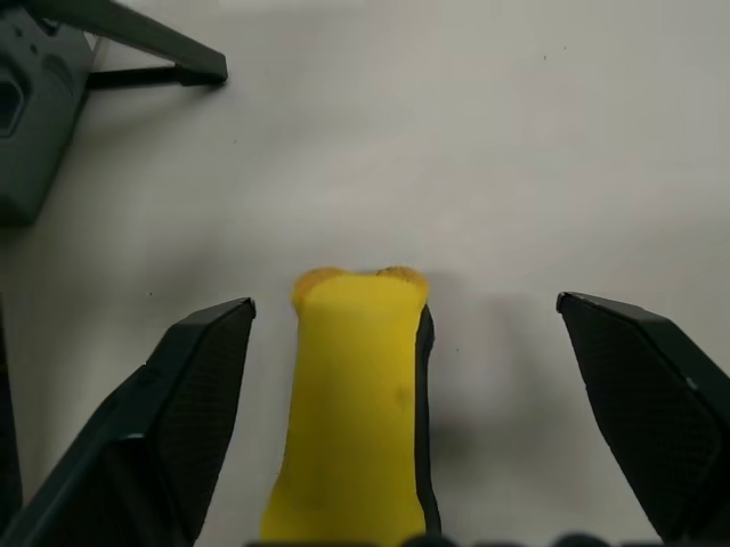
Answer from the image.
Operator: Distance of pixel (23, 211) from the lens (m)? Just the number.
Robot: 0.146
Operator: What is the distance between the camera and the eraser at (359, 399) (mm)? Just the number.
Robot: 107
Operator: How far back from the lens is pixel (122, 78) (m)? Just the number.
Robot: 0.173
